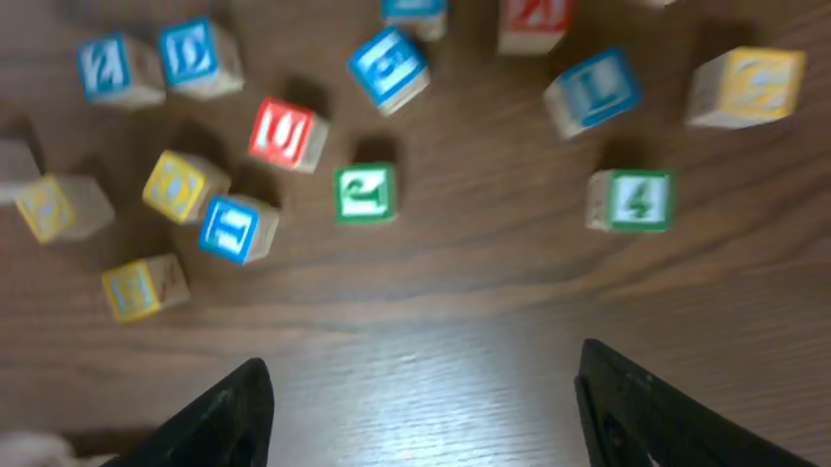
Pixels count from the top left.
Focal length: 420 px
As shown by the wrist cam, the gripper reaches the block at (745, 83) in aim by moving up.
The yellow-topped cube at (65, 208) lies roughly 25.7 cm from the fingertips.
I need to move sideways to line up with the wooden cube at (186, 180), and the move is 12.7 cm to the left.
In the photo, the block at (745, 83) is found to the right of the gripper.
